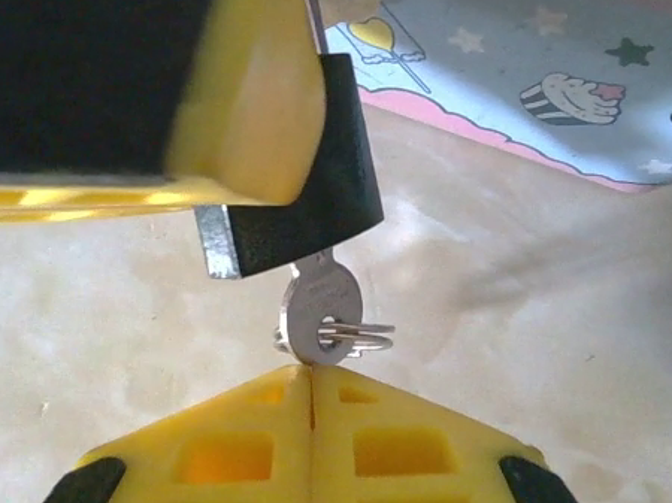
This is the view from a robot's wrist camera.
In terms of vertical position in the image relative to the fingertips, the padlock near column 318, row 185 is further up.
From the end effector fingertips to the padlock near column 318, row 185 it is 0.036 metres.
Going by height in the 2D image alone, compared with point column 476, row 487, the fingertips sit higher.
